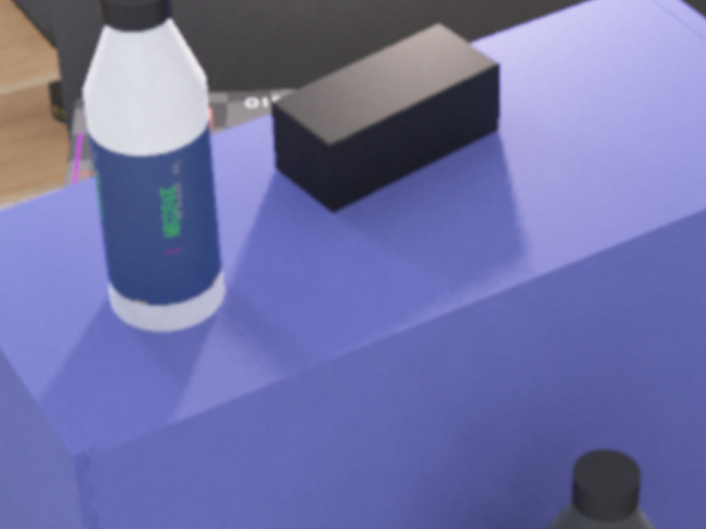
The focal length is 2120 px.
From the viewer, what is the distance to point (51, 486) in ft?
3.111

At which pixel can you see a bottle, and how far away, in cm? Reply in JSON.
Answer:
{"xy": [151, 158], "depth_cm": 89.0}

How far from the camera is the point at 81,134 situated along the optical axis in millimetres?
1688

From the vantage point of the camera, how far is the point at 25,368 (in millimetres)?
934

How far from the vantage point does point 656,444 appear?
3.595 ft

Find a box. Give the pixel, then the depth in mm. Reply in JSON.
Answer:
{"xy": [385, 116], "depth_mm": 1003}

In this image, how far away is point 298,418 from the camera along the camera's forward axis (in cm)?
94.5

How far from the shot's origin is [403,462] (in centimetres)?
99.9

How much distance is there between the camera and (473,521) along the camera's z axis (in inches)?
41.45

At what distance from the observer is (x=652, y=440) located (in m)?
1.092
